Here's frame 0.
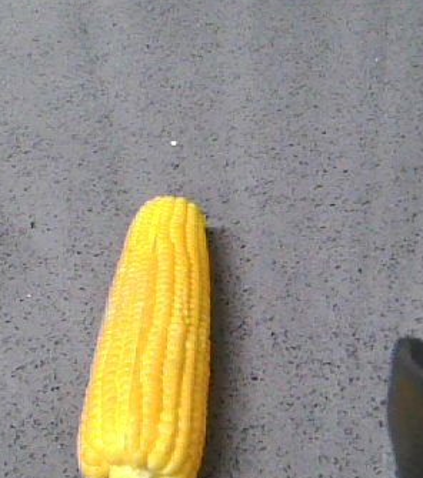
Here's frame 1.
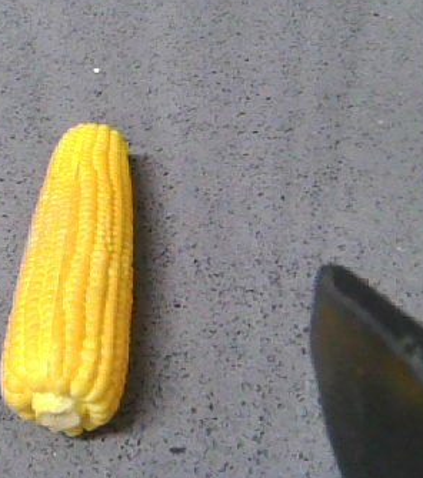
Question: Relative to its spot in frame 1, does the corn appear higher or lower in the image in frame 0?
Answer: lower

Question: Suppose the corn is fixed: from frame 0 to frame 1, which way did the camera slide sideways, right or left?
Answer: right

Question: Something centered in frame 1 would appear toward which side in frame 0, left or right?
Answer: right

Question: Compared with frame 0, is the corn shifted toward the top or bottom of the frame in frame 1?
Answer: top

